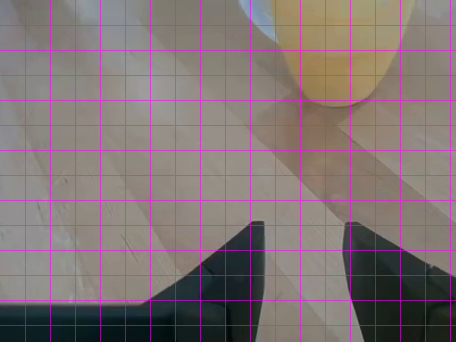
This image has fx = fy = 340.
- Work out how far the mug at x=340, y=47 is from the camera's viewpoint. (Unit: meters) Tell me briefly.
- Maybe 0.193 metres.
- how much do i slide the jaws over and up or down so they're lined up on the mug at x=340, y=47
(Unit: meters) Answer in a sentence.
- I'd say 0.027 metres to the right and 0.063 metres up.
